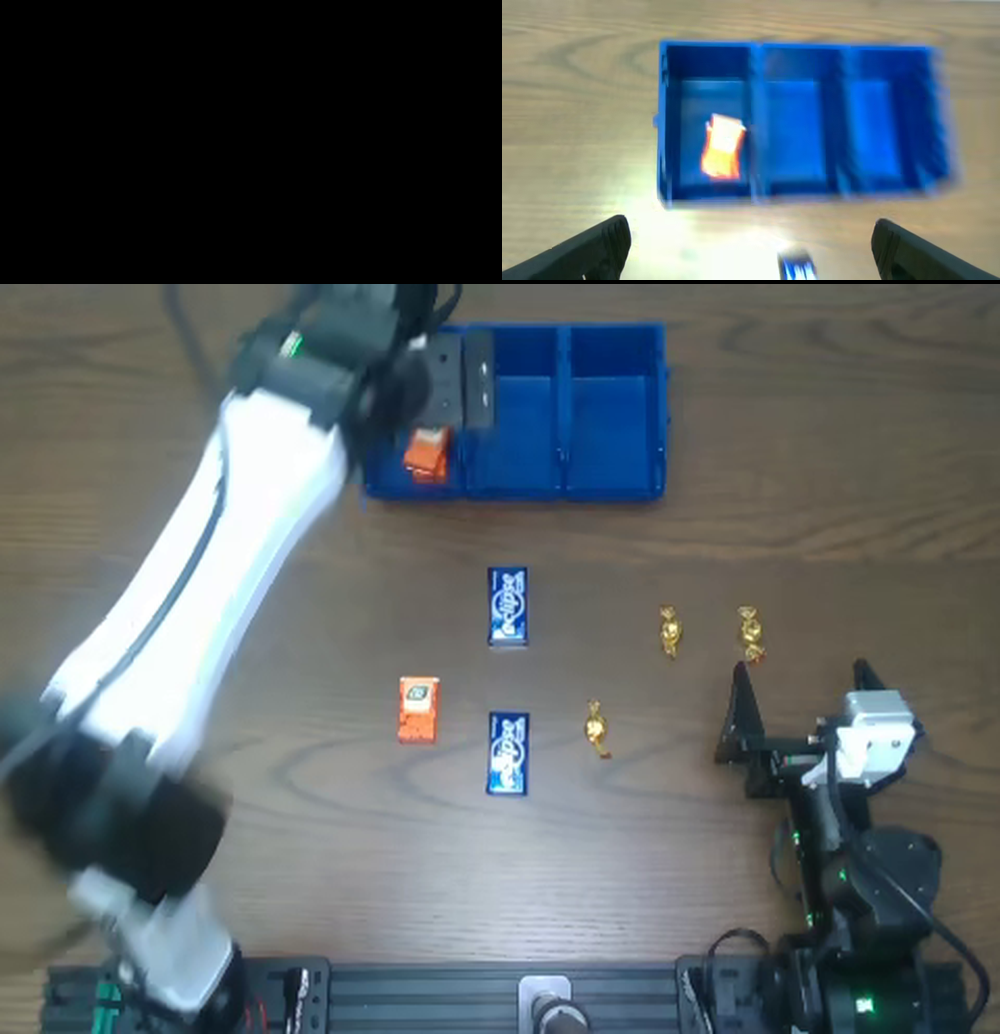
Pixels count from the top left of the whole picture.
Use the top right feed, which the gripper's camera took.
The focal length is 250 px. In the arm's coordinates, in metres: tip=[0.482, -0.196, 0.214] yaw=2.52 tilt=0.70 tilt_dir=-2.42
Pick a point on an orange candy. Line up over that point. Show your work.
Orange candy: pixel (722, 148)
Spot straight below the gripper: (723, 206)
Gap right in the picture ≈ -0.006 m
Gap up in the picture ≈ 0.066 m
Picture right, in the arm's axes = (cos(yaw), sin(yaw)) = (cos(2.52), sin(2.52)) = (-0.813, 0.582)
Picture up, in the arm's axes = (-sin(yaw), cos(yaw)) = (-0.582, -0.813)
Move = gap right × picture right + gap up × picture up = -0.006 × (-0.813, 0.582) + 0.066 × (-0.582, -0.813) = (-0.034, -0.057) m
Target = tip + move = (0.482, -0.196) + (-0.034, -0.057) = (0.448, -0.253) m
Length of the move = √((-0.034)² + (-0.057)²) = 0.066 m
Lined up before moving (within 0.02 m)? 0.066 ≥ 0.02, so no
